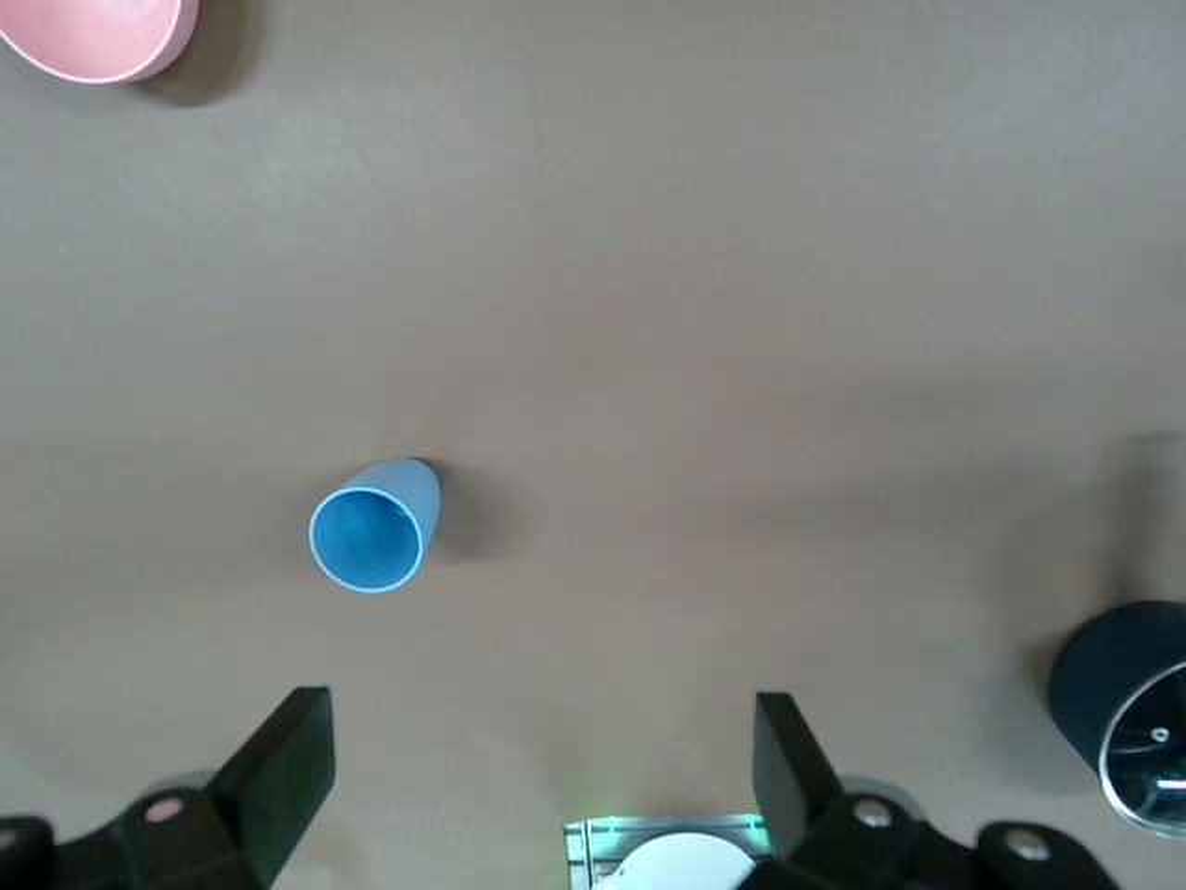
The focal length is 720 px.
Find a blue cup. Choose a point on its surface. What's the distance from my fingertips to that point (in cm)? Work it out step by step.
Where the fingertips would meet: at (550, 709), depth ≈ 16.4 cm
Blue cup: at (373, 527), depth ≈ 55.2 cm
Ahead = object depth - fingertip depth = 55.2 - 16.4 = 38.8 cm
Right of the fingertips ≈ -16.2 cm
Down from the fingertips ≈ 0.2 cm
Straight-line distance = √(ahead² + right² + down²) = √(38.8² + (-16.2)² + 0.2²) = 42.0 cm
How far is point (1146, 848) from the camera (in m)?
0.666
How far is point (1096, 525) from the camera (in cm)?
57.3
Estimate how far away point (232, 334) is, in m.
0.551
